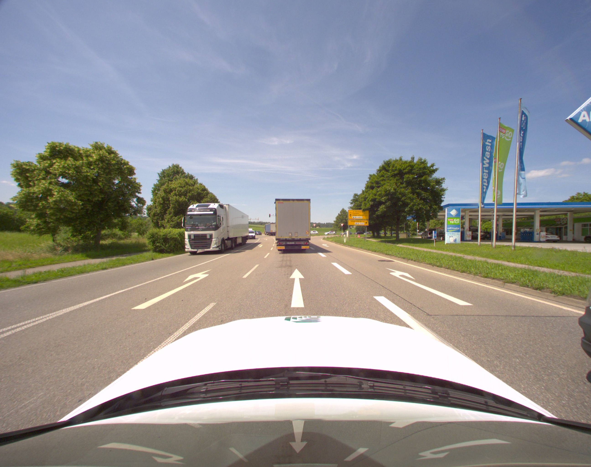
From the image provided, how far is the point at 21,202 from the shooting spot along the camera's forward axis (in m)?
14.0

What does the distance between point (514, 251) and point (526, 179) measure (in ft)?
17.0

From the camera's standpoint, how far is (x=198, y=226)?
16.2 meters

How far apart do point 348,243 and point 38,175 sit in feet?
81.5

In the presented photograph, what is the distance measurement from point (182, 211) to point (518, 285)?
4055 centimetres

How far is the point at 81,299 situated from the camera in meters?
5.33

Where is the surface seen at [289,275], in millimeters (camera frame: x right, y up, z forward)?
(-363, -1525, 7948)

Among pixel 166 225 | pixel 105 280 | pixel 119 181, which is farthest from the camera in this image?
pixel 166 225

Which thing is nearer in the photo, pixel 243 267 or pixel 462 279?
pixel 462 279

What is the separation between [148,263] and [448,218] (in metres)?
26.5

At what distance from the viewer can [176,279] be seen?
7402 mm

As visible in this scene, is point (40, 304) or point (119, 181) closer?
point (40, 304)

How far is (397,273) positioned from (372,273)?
3.02ft

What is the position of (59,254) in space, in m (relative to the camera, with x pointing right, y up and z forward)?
(-16.12, -1.48, 14.84)

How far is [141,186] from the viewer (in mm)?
21548

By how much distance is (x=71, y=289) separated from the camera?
248 inches

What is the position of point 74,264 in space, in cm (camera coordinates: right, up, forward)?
(-1272, -180, 1248)

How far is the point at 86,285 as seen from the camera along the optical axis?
6.86 metres

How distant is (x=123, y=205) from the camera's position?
63.6 feet

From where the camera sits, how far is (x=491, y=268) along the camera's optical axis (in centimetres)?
732

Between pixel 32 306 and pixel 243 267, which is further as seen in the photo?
pixel 243 267

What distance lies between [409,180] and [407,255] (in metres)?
18.4

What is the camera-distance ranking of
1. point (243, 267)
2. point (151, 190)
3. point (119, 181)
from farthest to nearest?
point (151, 190), point (119, 181), point (243, 267)
